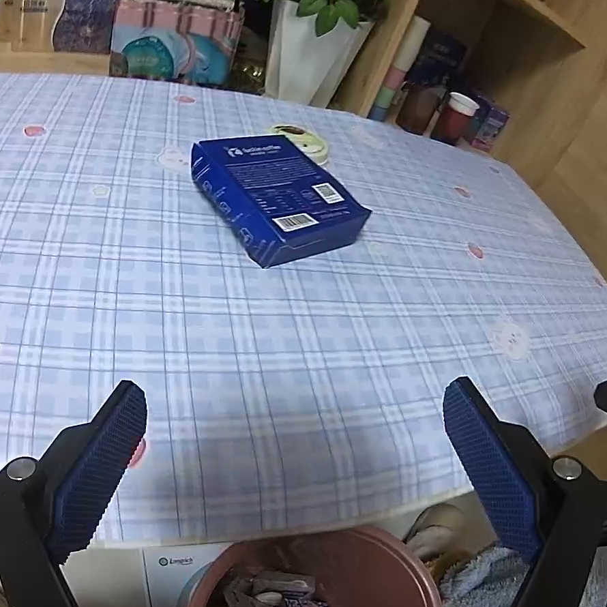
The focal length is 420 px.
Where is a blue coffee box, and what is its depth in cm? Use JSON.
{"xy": [281, 203], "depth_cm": 37.2}
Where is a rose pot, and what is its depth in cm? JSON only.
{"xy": [307, 64], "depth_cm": 64.4}
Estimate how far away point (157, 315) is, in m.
0.296
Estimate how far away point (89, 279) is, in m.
0.297
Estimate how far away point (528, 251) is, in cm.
57.1
